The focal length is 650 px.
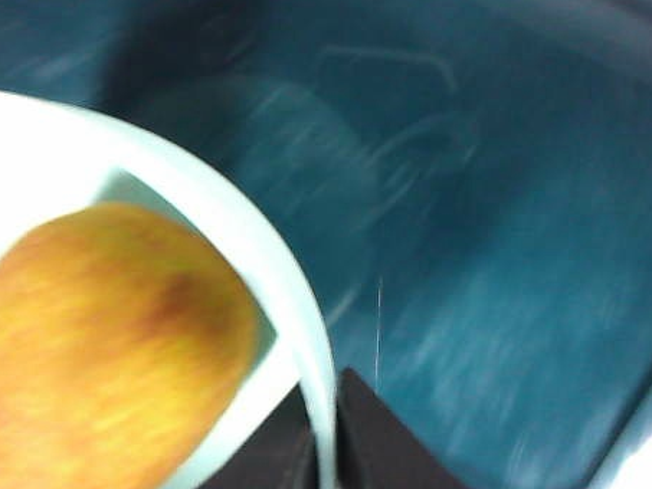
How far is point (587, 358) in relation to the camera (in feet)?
0.635

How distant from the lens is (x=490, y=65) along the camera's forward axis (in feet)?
0.585

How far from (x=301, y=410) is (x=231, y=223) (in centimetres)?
3.2

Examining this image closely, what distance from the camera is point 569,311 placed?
191 millimetres

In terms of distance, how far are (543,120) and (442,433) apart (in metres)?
0.099

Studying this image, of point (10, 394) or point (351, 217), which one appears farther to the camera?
point (351, 217)

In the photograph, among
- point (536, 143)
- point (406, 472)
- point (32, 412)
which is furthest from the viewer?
point (536, 143)

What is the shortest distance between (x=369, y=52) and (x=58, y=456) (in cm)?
12.6

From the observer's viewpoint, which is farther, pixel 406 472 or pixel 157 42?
pixel 157 42

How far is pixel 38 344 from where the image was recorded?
0.380ft

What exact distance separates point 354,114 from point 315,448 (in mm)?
110

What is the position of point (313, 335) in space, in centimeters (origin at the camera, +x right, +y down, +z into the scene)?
(-0.2, 1.4, 9.8)

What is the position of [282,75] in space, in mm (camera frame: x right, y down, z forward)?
(-12, -48, 183)

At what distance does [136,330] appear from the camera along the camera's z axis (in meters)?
0.117

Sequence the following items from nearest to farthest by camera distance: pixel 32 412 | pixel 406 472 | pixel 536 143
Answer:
1. pixel 406 472
2. pixel 32 412
3. pixel 536 143

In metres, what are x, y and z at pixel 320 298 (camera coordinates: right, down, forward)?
(-0.002, 0.016, 0.197)

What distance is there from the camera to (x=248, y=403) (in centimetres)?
14.2

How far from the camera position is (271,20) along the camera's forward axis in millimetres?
181

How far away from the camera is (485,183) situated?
185 mm

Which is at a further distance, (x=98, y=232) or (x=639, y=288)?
(x=639, y=288)

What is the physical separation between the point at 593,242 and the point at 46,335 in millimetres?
145

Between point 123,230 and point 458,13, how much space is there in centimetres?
10.9

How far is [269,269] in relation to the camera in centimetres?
9.6
